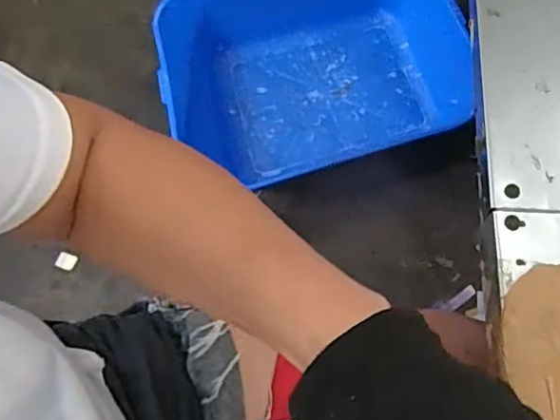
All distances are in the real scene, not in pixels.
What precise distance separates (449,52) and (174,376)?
3.190ft

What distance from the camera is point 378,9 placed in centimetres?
124.7

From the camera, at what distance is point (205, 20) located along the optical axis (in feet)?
4.229

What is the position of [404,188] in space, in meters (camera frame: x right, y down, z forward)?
(0.248, -0.043, 1.102)

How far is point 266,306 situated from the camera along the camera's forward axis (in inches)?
10.20

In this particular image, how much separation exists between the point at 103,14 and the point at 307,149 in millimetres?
708

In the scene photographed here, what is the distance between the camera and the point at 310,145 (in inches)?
48.08

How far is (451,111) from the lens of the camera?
1152mm

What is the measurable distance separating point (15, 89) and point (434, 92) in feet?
3.367

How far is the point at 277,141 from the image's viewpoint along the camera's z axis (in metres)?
1.238

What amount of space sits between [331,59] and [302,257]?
1073 mm

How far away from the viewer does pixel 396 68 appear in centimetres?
123.8

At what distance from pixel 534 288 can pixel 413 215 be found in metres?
0.784

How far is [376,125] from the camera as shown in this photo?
120.6cm

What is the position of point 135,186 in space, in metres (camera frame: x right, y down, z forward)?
(-0.066, -0.014, 0.297)

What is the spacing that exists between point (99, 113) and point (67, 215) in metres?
0.055

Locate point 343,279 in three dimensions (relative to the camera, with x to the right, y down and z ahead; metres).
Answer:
(0.031, 0.031, 0.270)

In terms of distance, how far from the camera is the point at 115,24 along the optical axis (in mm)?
1525
